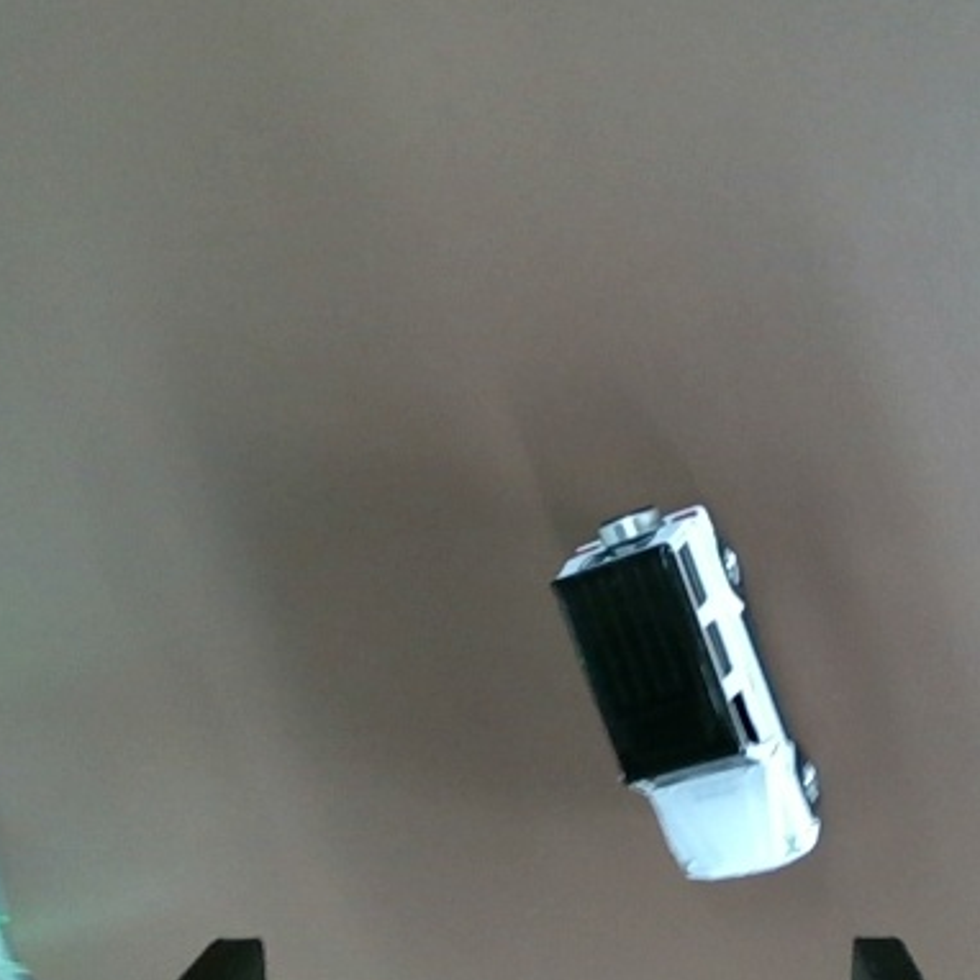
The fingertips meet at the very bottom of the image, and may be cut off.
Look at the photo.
Within 5 centimetres, is the end effector aimed at the jeep at (686, 727)?
Answer: Yes
How far must you still advance to be level with the jeep at (686, 727) in centimeters? Reply in plain English.
Answer: 14.4 centimetres ahead.
